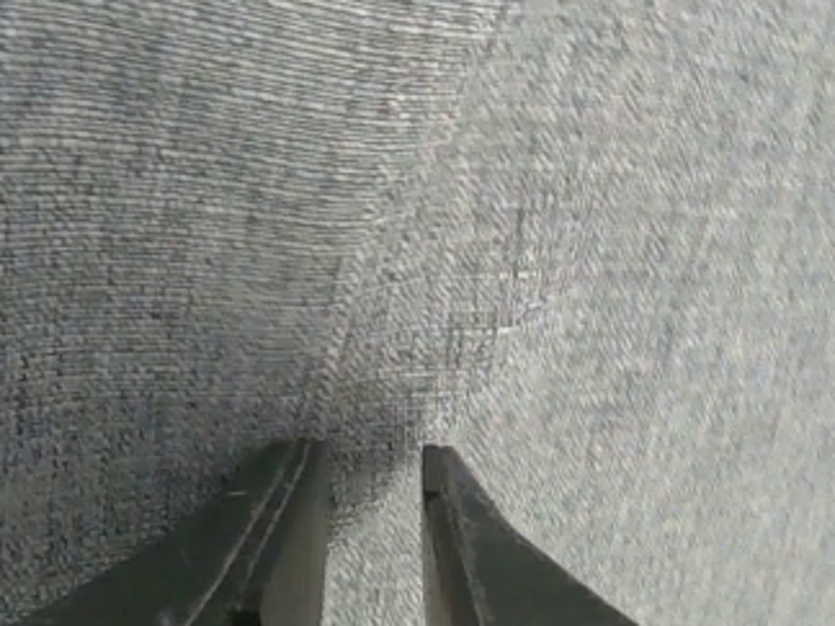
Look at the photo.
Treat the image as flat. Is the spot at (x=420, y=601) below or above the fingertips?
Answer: The spot at (x=420, y=601) appears below the fingertips in the image.
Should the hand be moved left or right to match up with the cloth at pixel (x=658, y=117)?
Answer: right
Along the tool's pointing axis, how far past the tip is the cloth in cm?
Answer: 5.3 cm more.
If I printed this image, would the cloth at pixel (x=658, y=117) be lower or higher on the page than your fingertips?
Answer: In the image, the cloth at pixel (x=658, y=117) appears higher than the fingertips.
